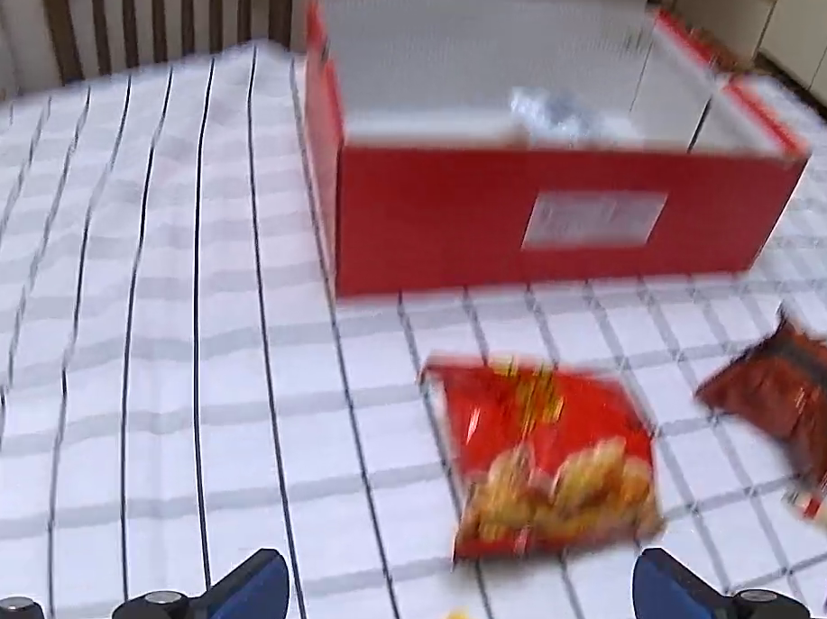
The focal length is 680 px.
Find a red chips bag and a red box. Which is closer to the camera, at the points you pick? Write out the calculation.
Red chips bag: at (551, 450), depth ≈ 26.2 cm
Red box: at (436, 190), depth ≈ 31.3 cm
Compare the depths: 26.2 < 31.3
Closer to the camera: red chips bag
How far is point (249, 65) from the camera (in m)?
0.497
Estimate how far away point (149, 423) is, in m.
0.303
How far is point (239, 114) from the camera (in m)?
0.475
